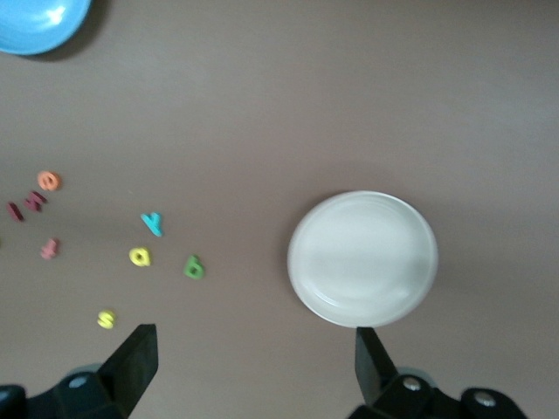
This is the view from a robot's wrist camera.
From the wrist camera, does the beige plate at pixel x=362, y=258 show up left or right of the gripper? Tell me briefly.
The answer is right.
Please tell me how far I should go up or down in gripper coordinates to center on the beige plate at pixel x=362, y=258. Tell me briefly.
It's 45 mm down in the gripper's frame.
